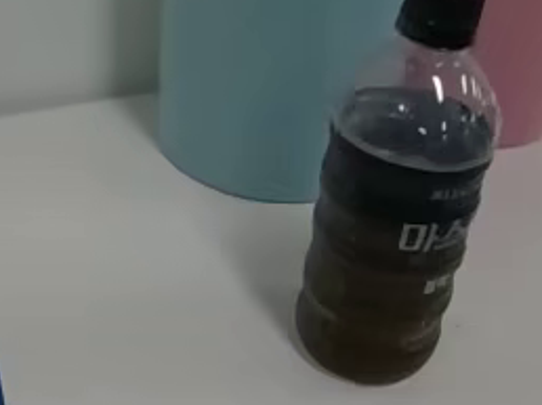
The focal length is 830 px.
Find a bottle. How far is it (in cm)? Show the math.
Pixel: (404, 175)
Opposite edges: (328, 153), (477, 197)
Size in the image = √((477 − 328)² + (197 − 153)²) = 155 px
True size ≈ 6.2 cm
Distance = focal length × true size ÷ size in the image = 830 × 6.2 ÷ 155 = 33.2 cm
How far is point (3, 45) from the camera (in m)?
0.51
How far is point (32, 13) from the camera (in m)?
0.51
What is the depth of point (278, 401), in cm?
35.6
